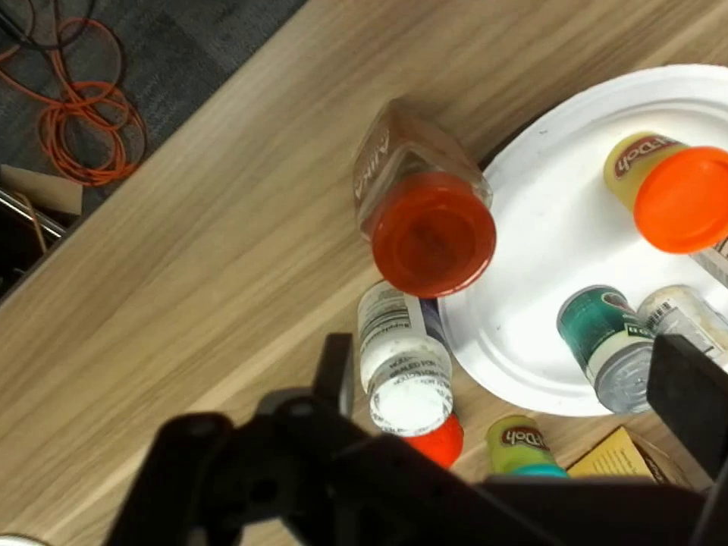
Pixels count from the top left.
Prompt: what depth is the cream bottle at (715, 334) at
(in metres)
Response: Around 0.283 metres.

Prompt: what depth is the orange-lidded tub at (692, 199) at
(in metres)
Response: Around 0.242 metres.

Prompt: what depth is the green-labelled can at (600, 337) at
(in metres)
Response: Around 0.292 metres.

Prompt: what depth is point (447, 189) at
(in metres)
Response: Around 0.179 metres.

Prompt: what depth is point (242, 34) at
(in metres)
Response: Around 1.232 metres.

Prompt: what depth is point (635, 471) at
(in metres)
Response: Around 0.359 metres.

